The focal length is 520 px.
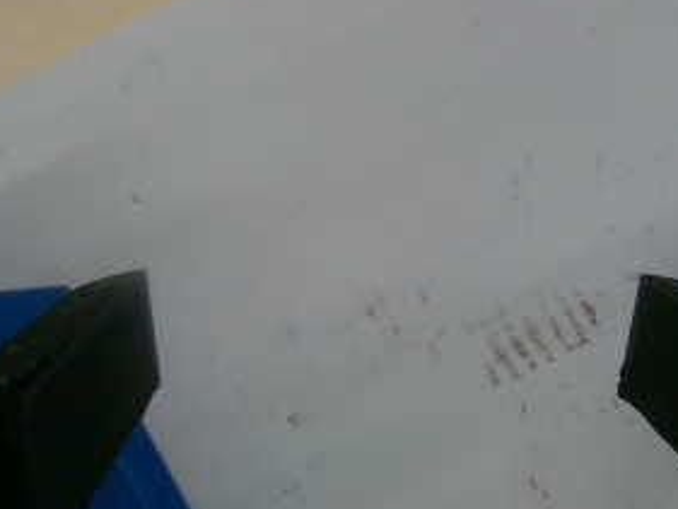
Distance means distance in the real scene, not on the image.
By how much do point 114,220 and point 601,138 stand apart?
0.939 feet

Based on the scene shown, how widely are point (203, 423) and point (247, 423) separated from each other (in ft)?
0.084

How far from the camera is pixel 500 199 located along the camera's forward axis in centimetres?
30.2

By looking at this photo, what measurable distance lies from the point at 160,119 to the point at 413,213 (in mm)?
157

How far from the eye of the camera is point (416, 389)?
0.303 metres

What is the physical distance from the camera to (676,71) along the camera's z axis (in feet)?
0.985

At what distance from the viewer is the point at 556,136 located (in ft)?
0.988

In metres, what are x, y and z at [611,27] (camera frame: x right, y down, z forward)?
(0.157, -0.130, 0.300)

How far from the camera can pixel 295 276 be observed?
0.303 meters

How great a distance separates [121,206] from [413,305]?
7.06 inches

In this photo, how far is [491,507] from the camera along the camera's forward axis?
0.305 meters

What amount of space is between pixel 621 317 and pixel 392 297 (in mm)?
133

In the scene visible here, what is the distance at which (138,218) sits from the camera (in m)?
0.303

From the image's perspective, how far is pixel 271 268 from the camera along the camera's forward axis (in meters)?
0.303

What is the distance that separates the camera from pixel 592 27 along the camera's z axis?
0.300m

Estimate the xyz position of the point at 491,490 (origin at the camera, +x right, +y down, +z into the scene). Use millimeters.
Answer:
(89, 139, 305)

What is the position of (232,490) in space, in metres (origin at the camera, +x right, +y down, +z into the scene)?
(-0.062, 0.139, 0.304)

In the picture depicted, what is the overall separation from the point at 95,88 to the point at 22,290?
0.413ft
